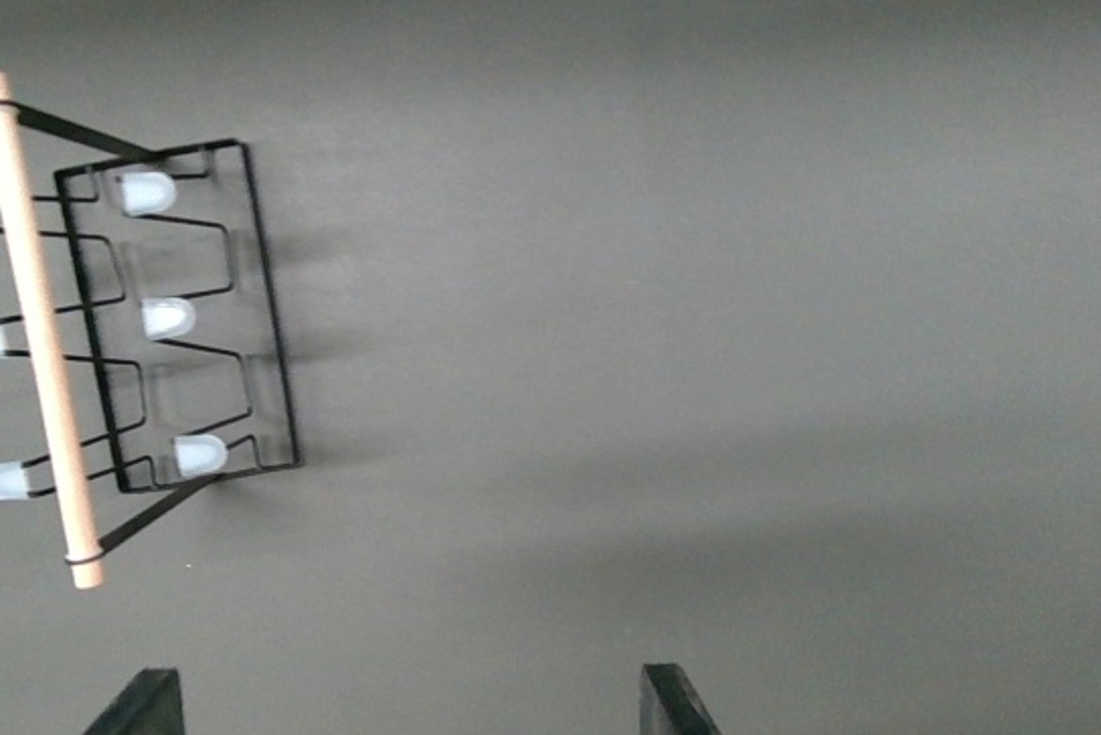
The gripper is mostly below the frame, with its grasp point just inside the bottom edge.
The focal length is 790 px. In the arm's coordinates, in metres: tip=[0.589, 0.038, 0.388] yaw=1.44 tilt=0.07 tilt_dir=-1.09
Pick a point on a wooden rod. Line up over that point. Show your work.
Wooden rod: pixel (1, 130)
Spot straight below the gripper: (479, 440)
Offset right in the image ≈ -0.205 m
Offset up in the image ≈ 0.171 m
Image right, in the arm's axes = (cos(yaw), sin(yaw)) = (cos(1.44), sin(1.44)) = (0.130, 0.991)
Image up, in the arm's axes = (-sin(yaw), cos(yaw)) = (-0.991, 0.130)
Move = offset right × image right + offset up × image up = -0.205 × (0.130, 0.991) + 0.171 × (-0.991, 0.130) = (-0.196, -0.181) m
Target = tip + move = (0.589, 0.038) + (-0.196, -0.181) = (0.393, -0.143) m
Distance to move = √((-0.196)² + (-0.181)²) = 0.267 m
Lined up already (within 0.02 m)? 0.267 ≥ 0.02, so no
